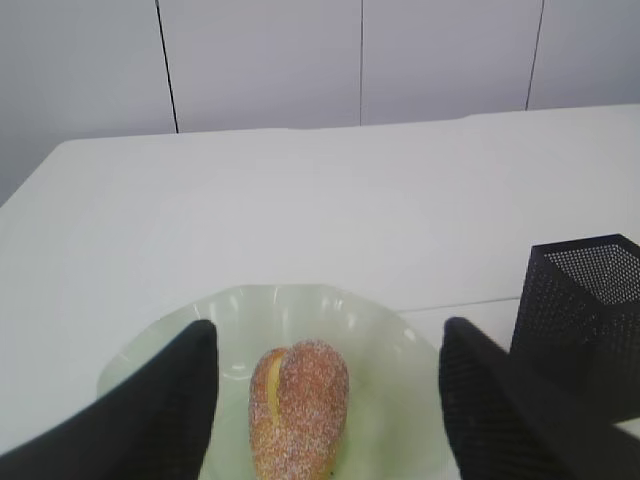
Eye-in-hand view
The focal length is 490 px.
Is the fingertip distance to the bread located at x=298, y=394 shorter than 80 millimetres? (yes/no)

No

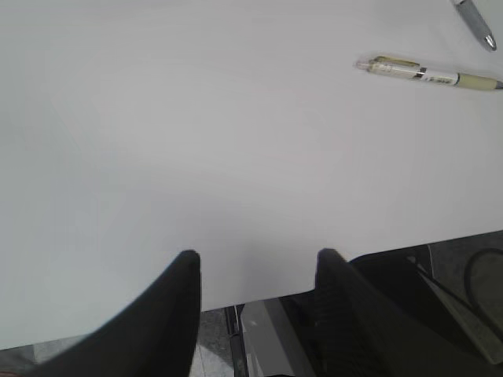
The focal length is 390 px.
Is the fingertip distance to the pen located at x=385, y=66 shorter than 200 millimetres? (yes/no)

No

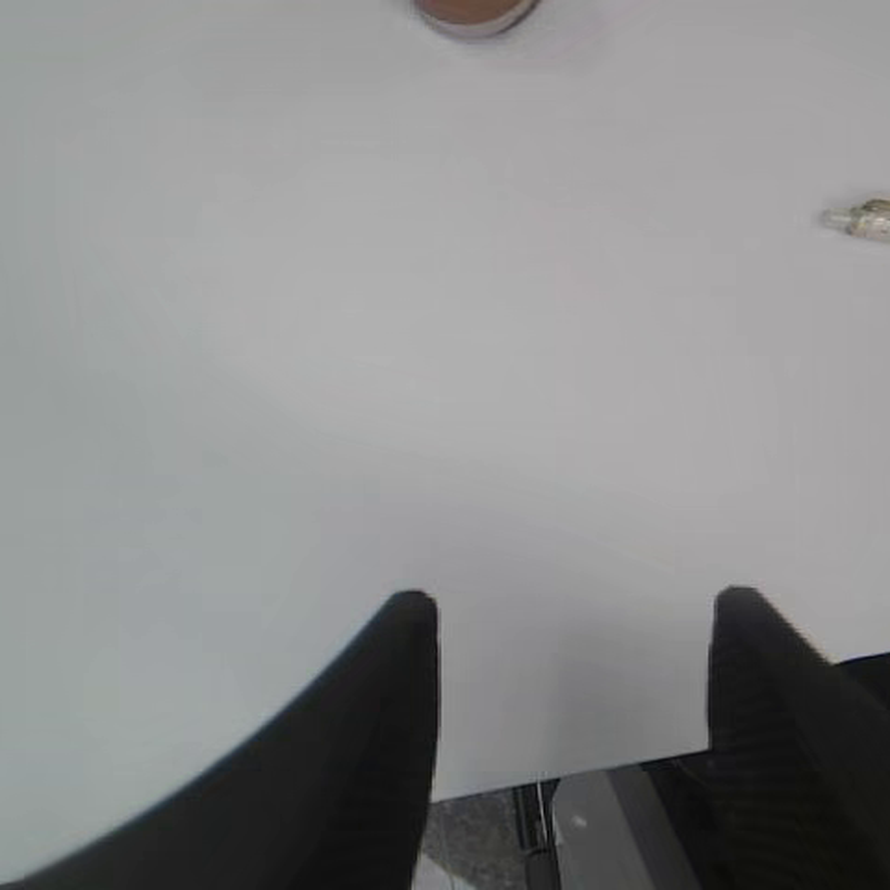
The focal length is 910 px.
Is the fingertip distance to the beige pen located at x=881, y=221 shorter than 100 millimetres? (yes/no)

No

